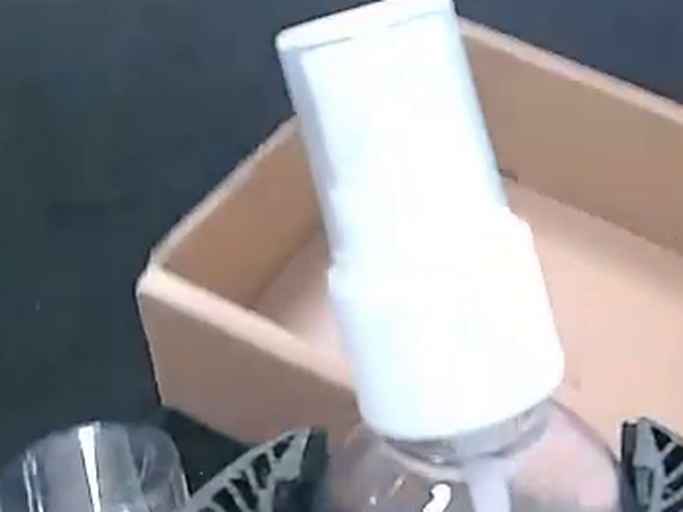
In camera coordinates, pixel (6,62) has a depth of 367 mm.
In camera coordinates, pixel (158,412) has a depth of 264 mm.
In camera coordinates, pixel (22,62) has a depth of 367 mm.
